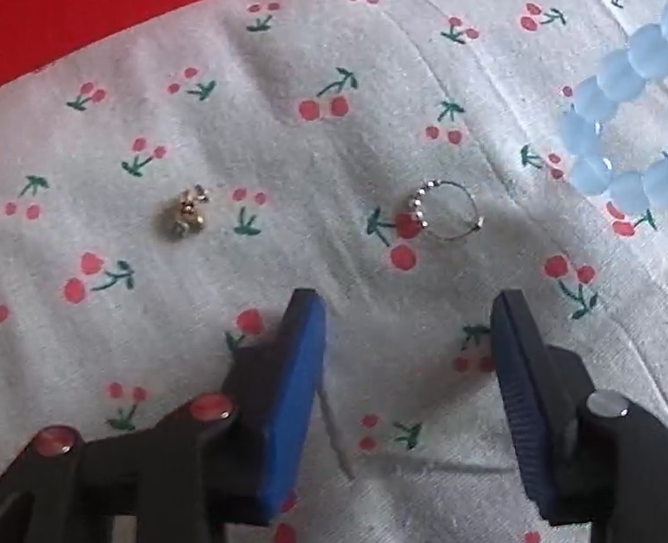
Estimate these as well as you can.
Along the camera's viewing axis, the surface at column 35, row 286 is 12.3 cm out.
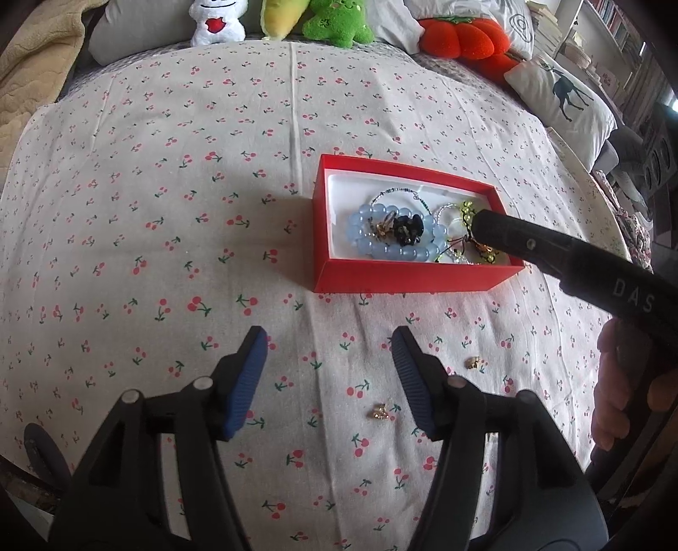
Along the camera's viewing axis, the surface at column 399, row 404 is 16.9 cm out.
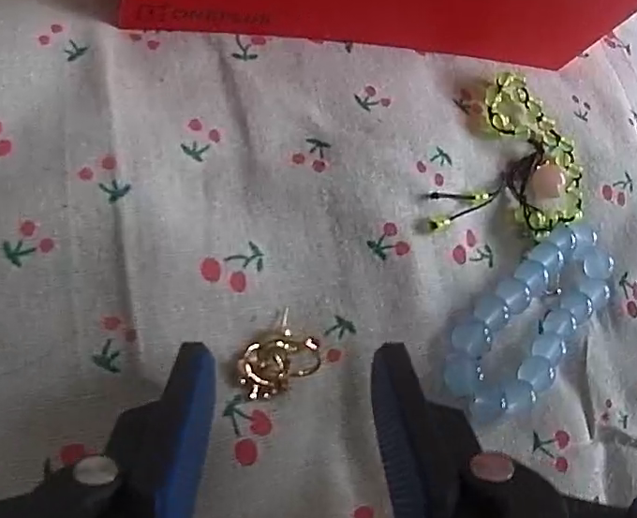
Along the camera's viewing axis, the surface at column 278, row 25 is 16.7 cm out.
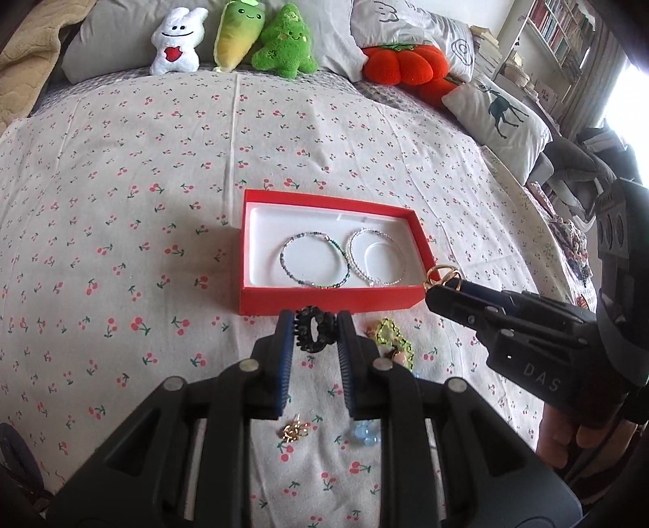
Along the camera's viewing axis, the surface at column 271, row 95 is 34.6 cm out.
